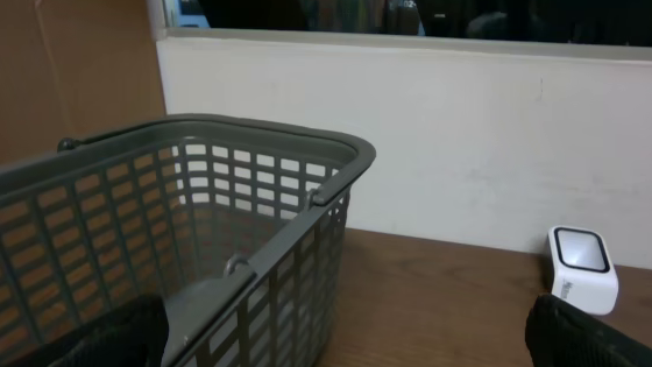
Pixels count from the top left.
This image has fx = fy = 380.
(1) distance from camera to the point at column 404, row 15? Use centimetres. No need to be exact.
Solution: It's roughly 63 centimetres from the lens.
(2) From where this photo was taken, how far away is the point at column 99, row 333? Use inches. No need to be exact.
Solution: It's roughly 3 inches from the lens.
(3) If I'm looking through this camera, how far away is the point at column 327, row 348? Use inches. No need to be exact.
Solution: 19 inches or so.
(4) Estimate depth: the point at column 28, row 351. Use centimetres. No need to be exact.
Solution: Somewhere near 36 centimetres.
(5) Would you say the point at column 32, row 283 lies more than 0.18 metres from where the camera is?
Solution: Yep.
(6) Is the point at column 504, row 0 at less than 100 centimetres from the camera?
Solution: Yep.
